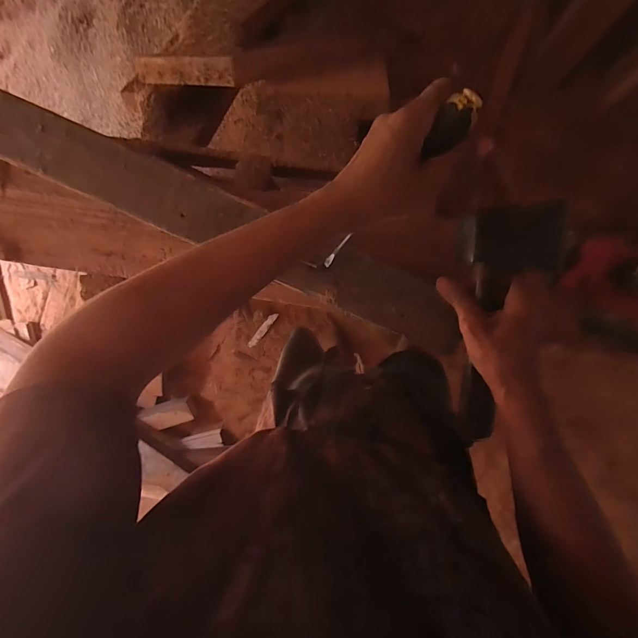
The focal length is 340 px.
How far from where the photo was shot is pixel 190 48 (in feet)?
1.65

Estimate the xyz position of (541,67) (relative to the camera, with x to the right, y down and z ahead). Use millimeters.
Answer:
(591, -670, 900)

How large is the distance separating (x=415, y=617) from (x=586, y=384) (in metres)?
1.48

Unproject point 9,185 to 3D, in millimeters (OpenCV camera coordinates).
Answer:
(-453, -195, 495)

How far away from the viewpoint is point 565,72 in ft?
2.90

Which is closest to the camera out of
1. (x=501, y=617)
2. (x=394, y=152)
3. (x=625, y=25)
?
(x=501, y=617)

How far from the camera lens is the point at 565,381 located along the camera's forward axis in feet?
4.35

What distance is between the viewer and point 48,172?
0.38m

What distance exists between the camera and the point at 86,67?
1.00 m

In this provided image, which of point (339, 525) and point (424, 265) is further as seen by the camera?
point (424, 265)

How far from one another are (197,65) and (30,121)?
23.0 centimetres

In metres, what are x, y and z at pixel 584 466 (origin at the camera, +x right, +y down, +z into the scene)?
(1.037, 0.575, 1.323)

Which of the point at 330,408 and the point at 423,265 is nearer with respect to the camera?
the point at 423,265

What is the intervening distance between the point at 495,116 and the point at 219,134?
31.81 inches

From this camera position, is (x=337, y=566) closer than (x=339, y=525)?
Yes

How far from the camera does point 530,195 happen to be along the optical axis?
1.07 metres

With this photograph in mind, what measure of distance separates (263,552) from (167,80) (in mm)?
628

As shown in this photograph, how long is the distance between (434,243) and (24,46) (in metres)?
1.45

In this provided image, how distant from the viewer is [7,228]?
1.641 feet

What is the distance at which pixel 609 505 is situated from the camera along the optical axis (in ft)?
4.24

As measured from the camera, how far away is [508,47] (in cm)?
88.0

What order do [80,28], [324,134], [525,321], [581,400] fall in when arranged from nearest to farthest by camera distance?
[525,321] < [324,134] < [80,28] < [581,400]

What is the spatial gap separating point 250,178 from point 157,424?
1046mm
